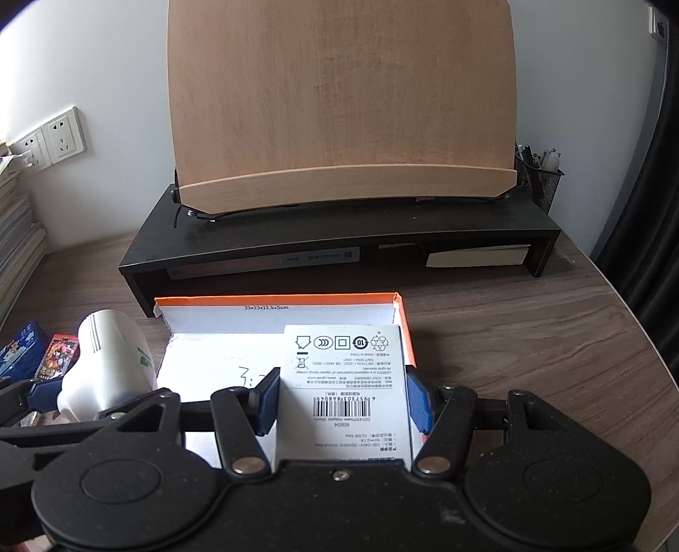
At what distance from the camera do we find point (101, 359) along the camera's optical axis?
12.3cm

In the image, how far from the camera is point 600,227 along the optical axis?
0.601 meters

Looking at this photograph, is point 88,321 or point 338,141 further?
point 338,141

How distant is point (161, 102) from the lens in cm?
33.1

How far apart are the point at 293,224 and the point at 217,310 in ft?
0.358

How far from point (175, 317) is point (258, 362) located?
0.096 m

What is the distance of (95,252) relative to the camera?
0.418 meters

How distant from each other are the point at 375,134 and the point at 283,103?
0.099 meters

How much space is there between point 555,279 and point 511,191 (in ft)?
0.431

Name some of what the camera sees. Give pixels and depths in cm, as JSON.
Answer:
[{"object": "barcode", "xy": [342, 407], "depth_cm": 12.0}]

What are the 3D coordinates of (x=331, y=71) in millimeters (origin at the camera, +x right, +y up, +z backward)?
(-11, 225, -259)

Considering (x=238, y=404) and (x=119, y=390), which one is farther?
(x=119, y=390)

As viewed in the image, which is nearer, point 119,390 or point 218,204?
point 119,390

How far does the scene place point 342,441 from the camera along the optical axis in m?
0.112

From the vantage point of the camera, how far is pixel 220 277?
0.362 meters

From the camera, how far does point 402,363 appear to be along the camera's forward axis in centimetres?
13.2

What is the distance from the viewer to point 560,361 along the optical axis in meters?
0.270

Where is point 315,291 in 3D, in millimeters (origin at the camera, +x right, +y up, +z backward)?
(-29, 6, -345)
